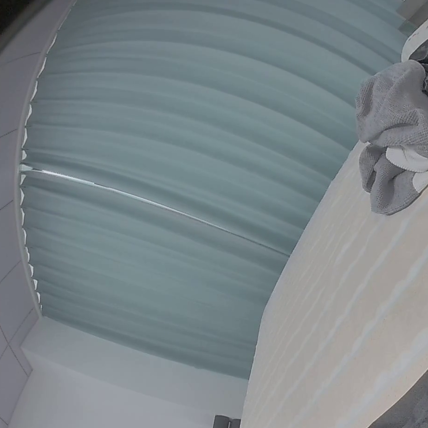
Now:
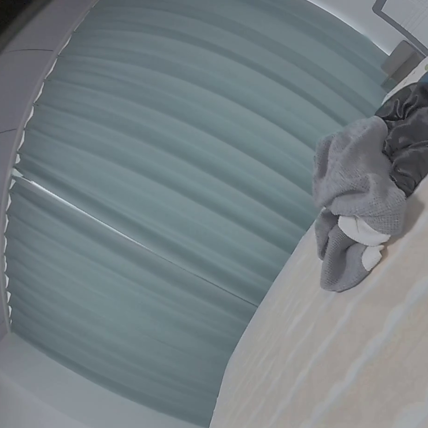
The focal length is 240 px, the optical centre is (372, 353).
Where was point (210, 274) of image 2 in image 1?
[241, 228]
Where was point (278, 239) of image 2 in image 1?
[305, 188]
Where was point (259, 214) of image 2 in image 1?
[285, 164]
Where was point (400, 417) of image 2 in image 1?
out of view
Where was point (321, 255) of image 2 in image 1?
[368, 186]
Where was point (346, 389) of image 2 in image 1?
[410, 283]
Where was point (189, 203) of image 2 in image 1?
[213, 161]
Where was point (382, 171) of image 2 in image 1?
[425, 107]
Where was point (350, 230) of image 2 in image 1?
[398, 160]
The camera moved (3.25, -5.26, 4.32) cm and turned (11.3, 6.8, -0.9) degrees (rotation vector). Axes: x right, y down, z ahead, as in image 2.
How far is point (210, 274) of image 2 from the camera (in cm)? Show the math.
Same point in image 1: (241, 228)
Lens distortion: too large to triangulate
Estimated depth ≈ 132.9 cm
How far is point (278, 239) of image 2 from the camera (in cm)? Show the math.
Same point in image 1: (305, 188)
Lens distortion: too large to triangulate
Estimated depth ≈ 130.2 cm
